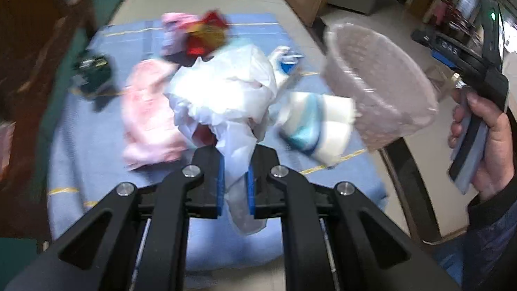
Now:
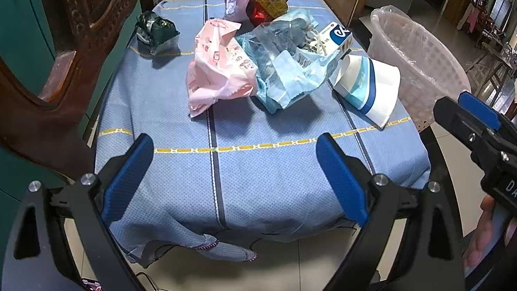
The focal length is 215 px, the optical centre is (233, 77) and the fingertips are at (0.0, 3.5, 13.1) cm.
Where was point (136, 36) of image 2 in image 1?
[75, 78]
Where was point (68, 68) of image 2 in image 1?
[9, 142]
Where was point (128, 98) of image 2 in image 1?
[72, 150]
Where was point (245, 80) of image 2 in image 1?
[170, 145]
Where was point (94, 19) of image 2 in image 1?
[25, 79]
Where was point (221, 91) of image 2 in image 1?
[148, 156]
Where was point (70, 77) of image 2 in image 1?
[13, 150]
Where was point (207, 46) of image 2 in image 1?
[138, 96]
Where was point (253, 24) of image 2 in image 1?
[190, 59]
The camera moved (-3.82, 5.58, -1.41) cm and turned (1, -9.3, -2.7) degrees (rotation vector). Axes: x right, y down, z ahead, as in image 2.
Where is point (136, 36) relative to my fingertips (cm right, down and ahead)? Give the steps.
Same point in image 1: (75, 78)
Lens distortion: large, but it has little effect on this depth
With the camera's turn undone = (75, 78) rotated by (-1, 9.3, 2.7) degrees = (123, 76)
Shift in y = 76 - 36 = 40 px
Pixels from centre = 76 - 77 = -1 px
Depth = (focal length · move down - pixels from centre · move ahead) / shift = (215 · 5.58 - (-1) · (-1.41)) / 40 = (1199.7 - 1.41) / 40 = 1198.29 / 40 = 30.0 cm
Right of the camera ≈ -14.8 cm
Down from the camera ≈ -6.3 cm
From the fingertips = (right, down, depth) - fingertips = (-14.8, -6.3, 30.0) - (0.0, 3.5, 13.1) = (-14.8, -9.8, 16.9) cm
Between the fingers? no
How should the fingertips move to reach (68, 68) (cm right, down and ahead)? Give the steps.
Same point in image 1: (9, 142)
Lens distortion: too large to triangulate
Estimated depth ≈ 13.9 cm
Right of the camera ≈ -13.7 cm
Down from the camera ≈ -0.8 cm
From the fingertips = (right, down, depth) - fingertips = (-13.7, -0.8, 13.9) - (0.0, 3.5, 13.1) = (-13.7, -4.3, 0.8) cm
Between the fingers? no
